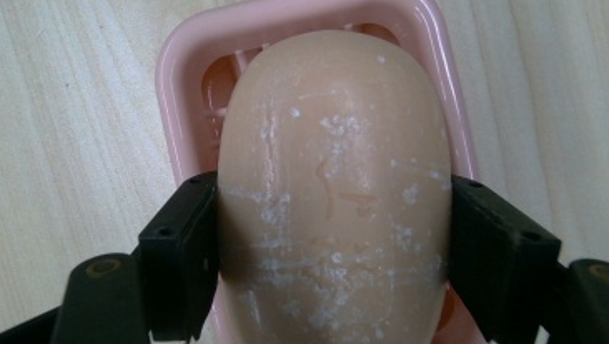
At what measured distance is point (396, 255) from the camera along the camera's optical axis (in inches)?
2.89

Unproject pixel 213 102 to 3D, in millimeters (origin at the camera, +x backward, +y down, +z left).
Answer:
(-109, -21, 27)

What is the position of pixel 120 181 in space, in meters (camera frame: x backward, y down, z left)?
(-0.136, 0.004, 0.070)

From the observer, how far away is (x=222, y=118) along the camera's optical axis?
0.361 ft

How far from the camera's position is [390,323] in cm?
7.3

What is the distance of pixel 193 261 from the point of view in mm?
69

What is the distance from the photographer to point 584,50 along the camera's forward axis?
136 millimetres

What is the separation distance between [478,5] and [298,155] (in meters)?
0.11

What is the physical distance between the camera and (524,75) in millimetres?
136

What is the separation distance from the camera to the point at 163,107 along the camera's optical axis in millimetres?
102

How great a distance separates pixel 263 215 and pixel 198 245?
0.046 ft

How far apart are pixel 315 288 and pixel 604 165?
0.430 ft

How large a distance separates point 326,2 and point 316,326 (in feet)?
0.28

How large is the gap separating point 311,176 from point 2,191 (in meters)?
0.14

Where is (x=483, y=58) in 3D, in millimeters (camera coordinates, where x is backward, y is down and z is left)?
(-136, -42, -66)

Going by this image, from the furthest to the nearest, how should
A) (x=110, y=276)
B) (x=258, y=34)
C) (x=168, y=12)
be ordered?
(x=168, y=12) > (x=258, y=34) > (x=110, y=276)

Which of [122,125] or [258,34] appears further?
[122,125]

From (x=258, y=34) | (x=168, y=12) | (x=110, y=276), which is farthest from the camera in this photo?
(x=168, y=12)

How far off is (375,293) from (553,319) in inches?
1.24

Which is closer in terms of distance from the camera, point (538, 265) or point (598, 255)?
point (538, 265)

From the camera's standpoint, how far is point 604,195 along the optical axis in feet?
0.45

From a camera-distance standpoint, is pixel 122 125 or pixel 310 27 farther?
pixel 122 125

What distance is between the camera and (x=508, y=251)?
67 millimetres
